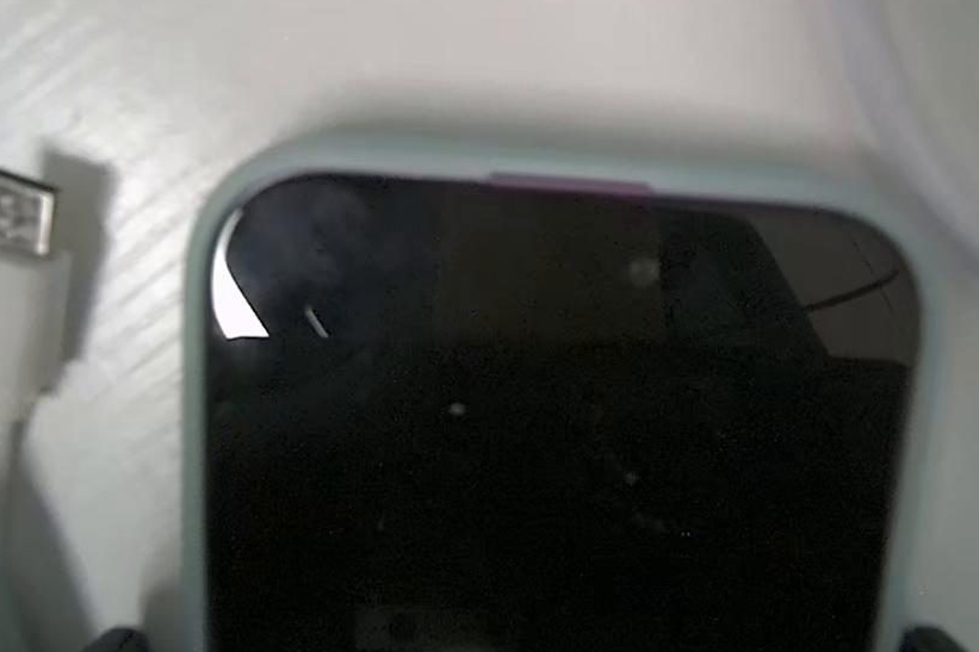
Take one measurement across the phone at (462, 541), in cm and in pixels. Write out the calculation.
Actual span ≈ 7.5 cm
Edges: (188, 538), (895, 547)
Apparent span = sqrt((895 - 188)^2 + (547 - 538)^2) = 707 px
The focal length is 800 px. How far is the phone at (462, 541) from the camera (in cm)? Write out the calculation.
Distance from the camera = focal length * actual span / apparent span = 800 * 7.5 / 707 = 8.5 cm
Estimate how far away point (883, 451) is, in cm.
8.3
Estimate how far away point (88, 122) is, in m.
0.086
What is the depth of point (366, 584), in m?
0.086
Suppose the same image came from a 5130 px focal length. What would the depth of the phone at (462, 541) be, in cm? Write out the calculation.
Distance from the camera = focal length * actual span / apparent span = 5130 * 7.5 / 707 = 54.4 cm
